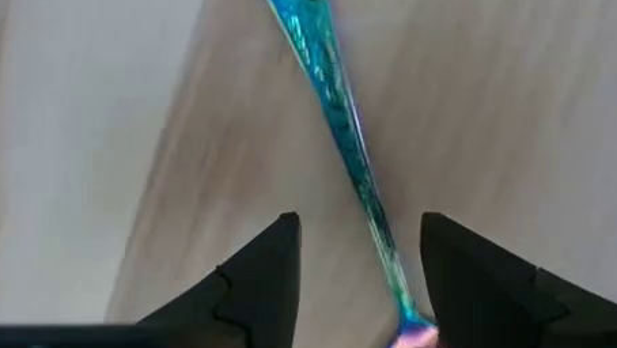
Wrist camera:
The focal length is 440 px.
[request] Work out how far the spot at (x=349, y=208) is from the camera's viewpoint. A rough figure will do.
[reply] Approximately 12 centimetres.
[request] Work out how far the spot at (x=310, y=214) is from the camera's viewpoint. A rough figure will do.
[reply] Approximately 12 centimetres.
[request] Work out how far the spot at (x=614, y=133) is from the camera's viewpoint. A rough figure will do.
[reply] Approximately 11 centimetres.
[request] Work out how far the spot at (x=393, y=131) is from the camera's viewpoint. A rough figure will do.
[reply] Approximately 11 centimetres.
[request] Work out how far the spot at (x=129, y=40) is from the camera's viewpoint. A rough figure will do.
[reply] Approximately 10 centimetres.
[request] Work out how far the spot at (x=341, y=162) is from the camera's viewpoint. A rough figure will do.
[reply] Approximately 11 centimetres.
